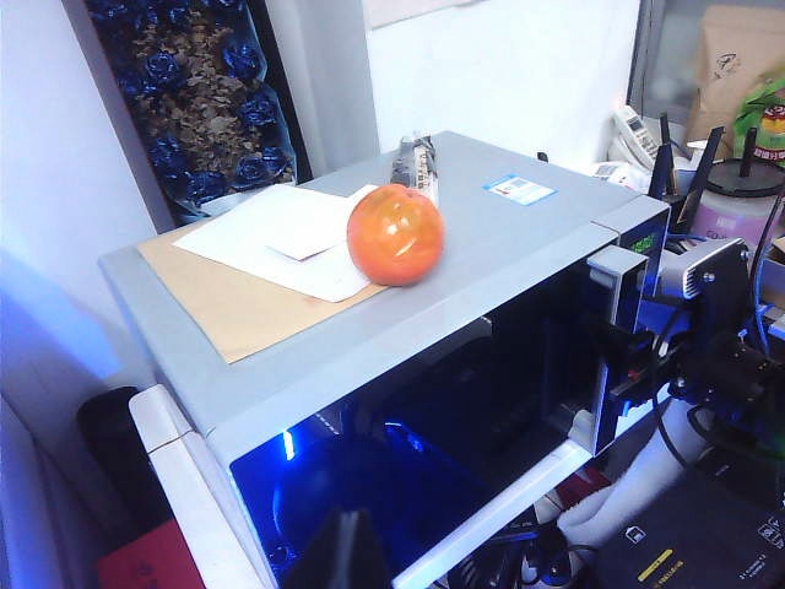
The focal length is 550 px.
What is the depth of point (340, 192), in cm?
60.0
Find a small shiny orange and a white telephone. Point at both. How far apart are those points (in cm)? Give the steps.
Small shiny orange: at (396, 226), depth ≈ 40.7 cm
White telephone: at (633, 146), depth ≈ 110.5 cm
Gap in the image plane ≈ 52.0 cm
Depth gap = 110.5 - 40.7 = 69.8 cm
Total distance = √(gap in the image plane² + depth gap²) = √(52.0² + 69.8²) = 87.0 cm
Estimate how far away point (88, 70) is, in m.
0.74
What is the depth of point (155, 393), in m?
0.79
